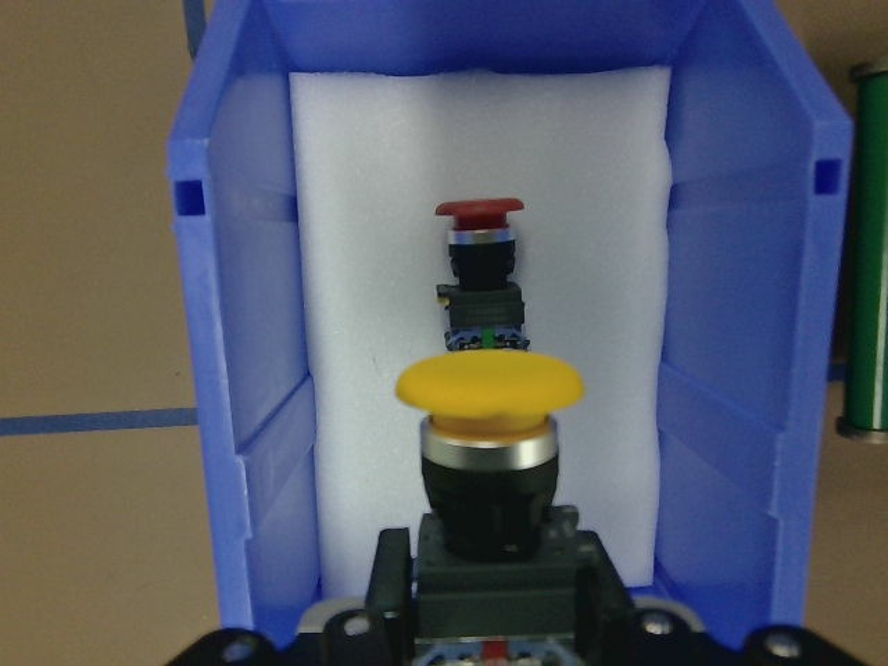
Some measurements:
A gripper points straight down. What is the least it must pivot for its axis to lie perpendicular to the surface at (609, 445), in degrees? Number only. 4
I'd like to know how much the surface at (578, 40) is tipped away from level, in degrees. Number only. 65
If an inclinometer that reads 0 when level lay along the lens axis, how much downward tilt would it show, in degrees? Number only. 79
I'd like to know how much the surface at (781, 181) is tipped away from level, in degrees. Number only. 86
